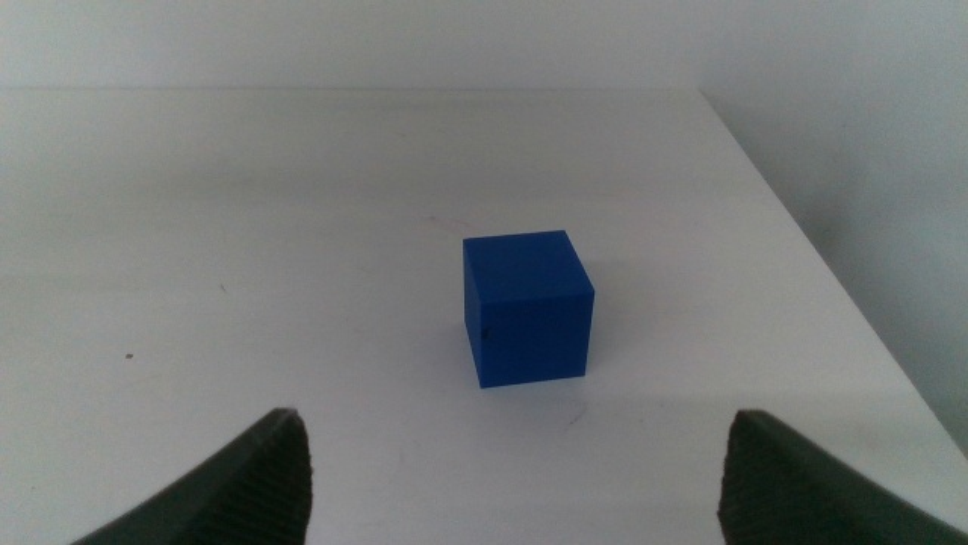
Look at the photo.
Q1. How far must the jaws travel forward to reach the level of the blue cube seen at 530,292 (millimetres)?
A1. 168

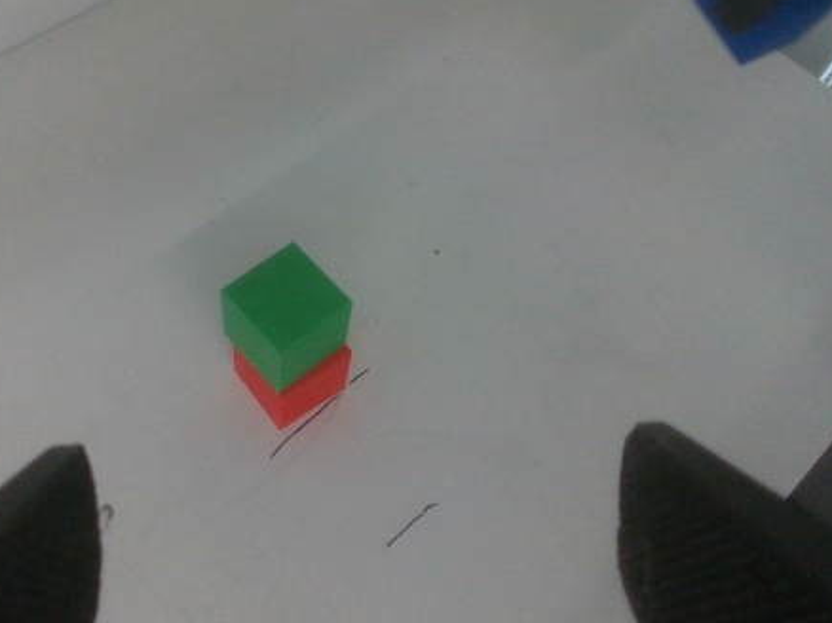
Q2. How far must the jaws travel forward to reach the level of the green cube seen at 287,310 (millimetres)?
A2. 291

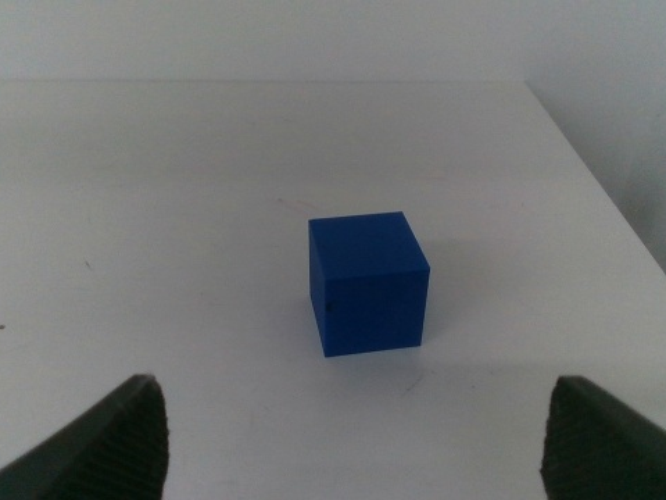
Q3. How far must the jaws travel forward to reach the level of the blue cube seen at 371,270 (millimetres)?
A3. 166

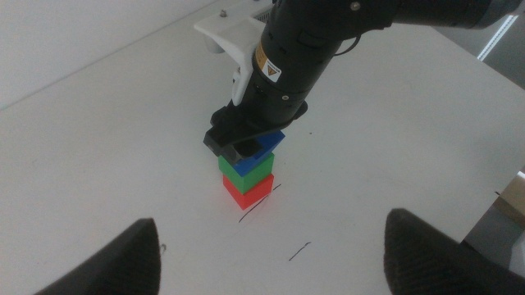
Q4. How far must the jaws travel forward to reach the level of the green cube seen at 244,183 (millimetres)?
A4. 290

